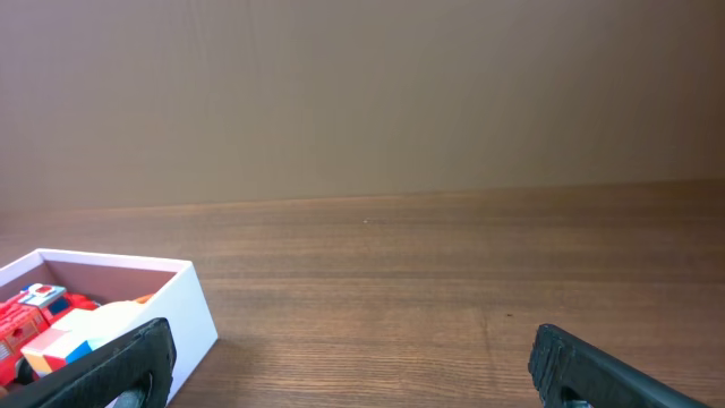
depth of the surface at (580, 193)
Answer in a sentence.
The camera is 57.3 cm from the surface at (580, 193).
Tell me the distance between the camera and the surface at (561, 196). Tell me briefly.
About 56.7 cm.
If I drew a straight line from the surface at (580, 193) to the surface at (561, 196), how long would it be? Tell me briefly.
approx 3.5 cm
Tell me by how much the surface at (249, 383) is farther from the camera than the surface at (634, 377). Tell me briefly.
Around 24.4 cm deeper.
Out of the surface at (364, 269) and the surface at (552, 118), which one is the farther away? Answer in a sentence.
It's the surface at (552, 118).
what is distance of the surface at (612, 166) to the camera
Answer in a sentence.
It's roughly 57.4 cm from the lens.
How far does the surface at (249, 383) sit from the surface at (612, 166)? Tell me briefly.
Around 59.7 cm.
